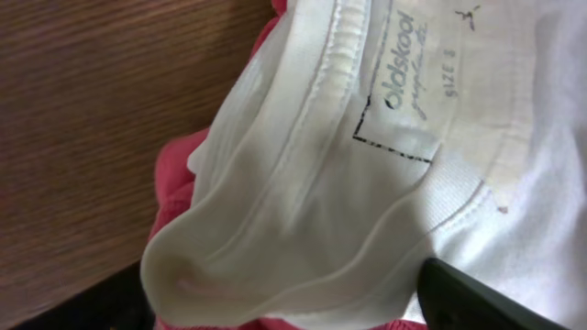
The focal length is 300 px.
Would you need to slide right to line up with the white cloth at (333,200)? Yes.
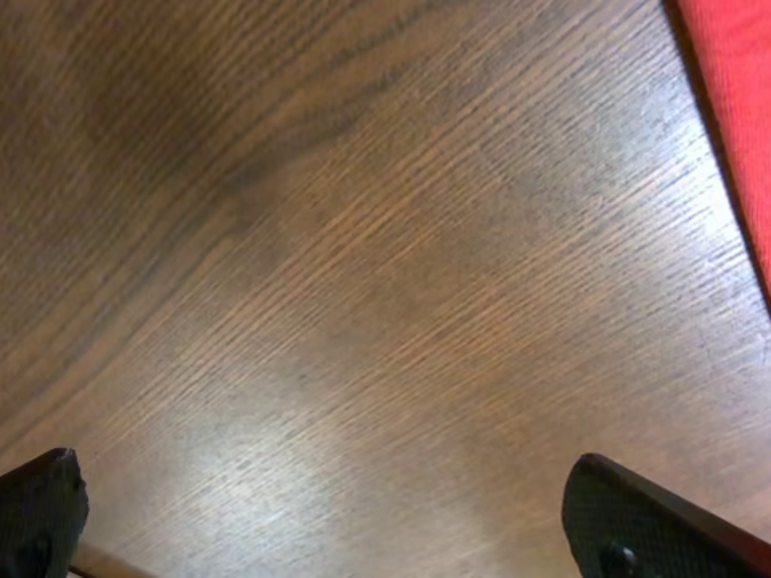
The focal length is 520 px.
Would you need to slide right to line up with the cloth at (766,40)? Yes.
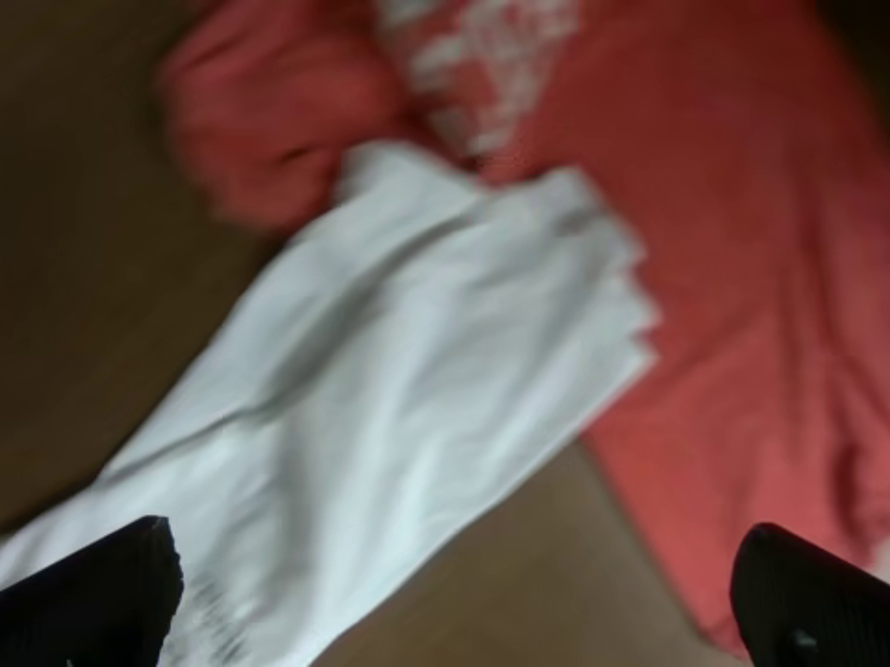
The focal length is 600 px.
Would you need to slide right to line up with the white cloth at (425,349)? No.
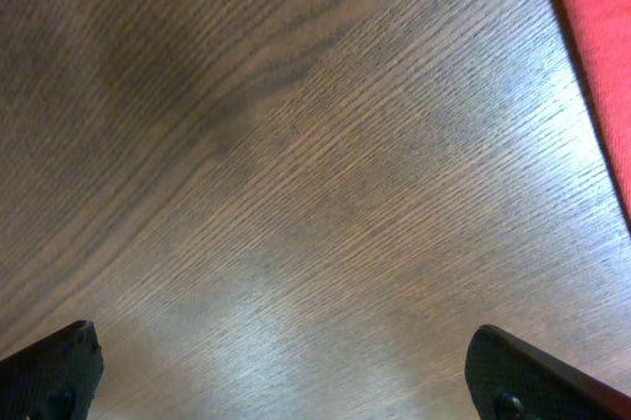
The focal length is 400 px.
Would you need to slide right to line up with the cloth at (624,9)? Yes.
